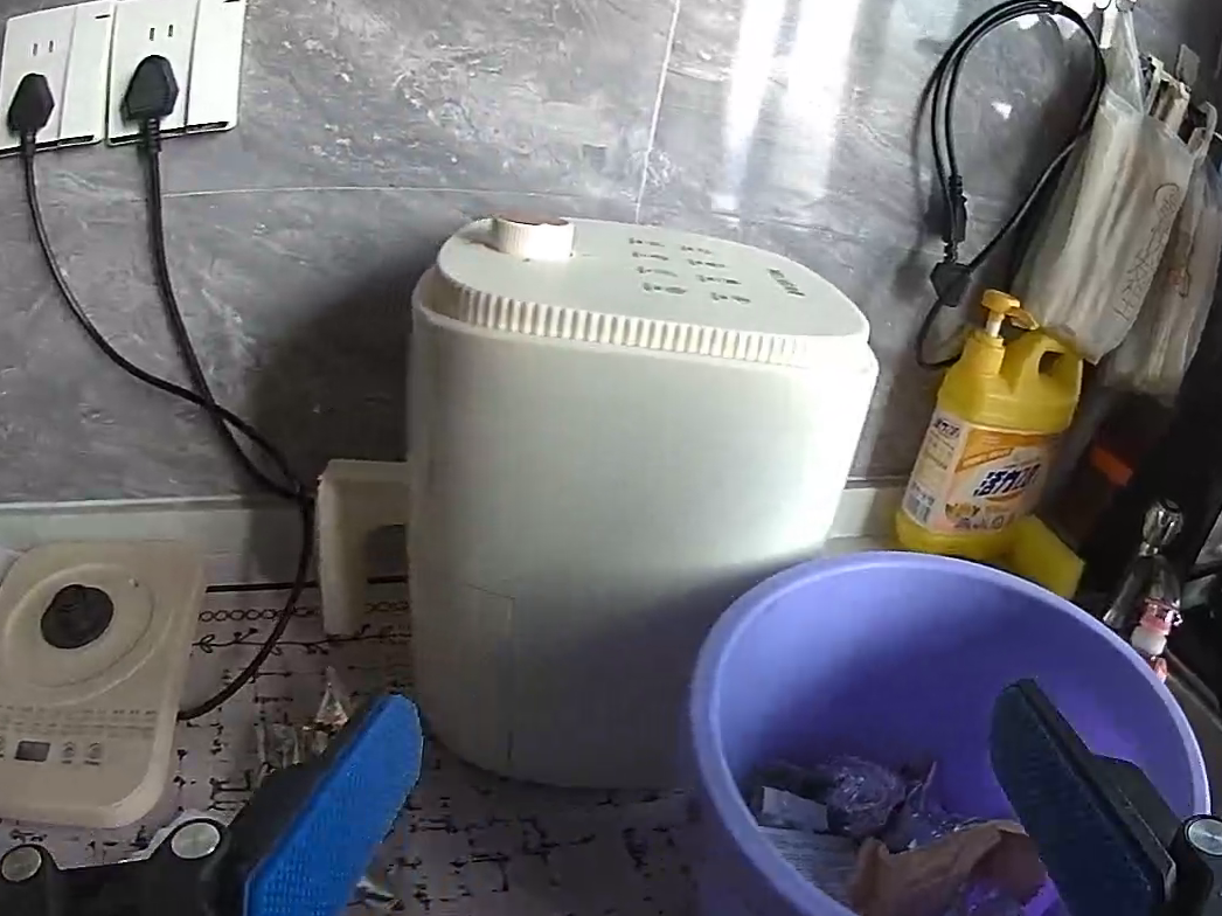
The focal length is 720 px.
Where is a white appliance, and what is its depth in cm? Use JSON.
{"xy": [640, 408], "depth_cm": 24.9}
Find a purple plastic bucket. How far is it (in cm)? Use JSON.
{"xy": [874, 656], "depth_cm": 31.2}
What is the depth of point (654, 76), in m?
0.394
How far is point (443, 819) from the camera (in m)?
0.322
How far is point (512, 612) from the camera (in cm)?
28.6
